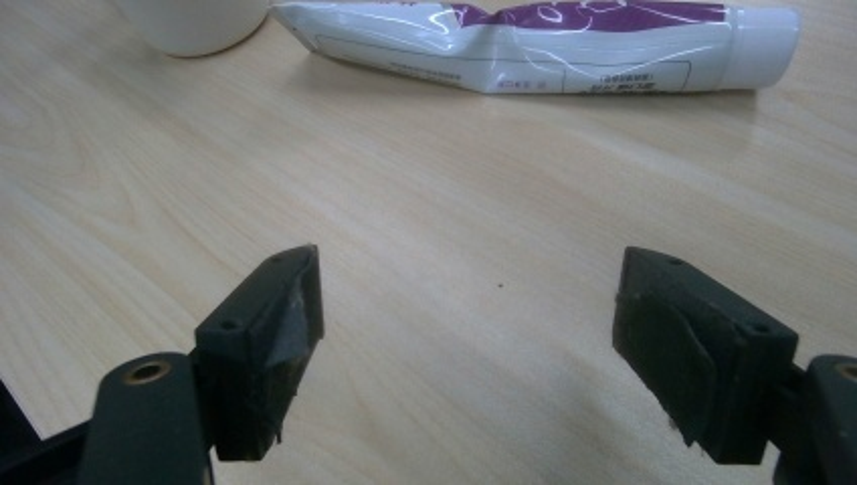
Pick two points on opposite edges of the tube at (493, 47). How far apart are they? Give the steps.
Physical size: about 18.9 cm
Opposite edges: (308, 47), (795, 47)
Size in pixels = 795 - 308 = 487 px
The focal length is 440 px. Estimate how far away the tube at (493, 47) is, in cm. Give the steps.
Depth = focal length * physical size / size in pixels = 440 * 18.9 / 487 = 17.1 cm
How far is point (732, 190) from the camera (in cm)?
15.2
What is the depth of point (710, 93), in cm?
17.6
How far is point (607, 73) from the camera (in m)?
0.168
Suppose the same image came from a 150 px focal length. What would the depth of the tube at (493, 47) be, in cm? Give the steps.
Depth = focal length * physical size / size in pixels = 150 * 18.9 / 487 = 5.8 cm
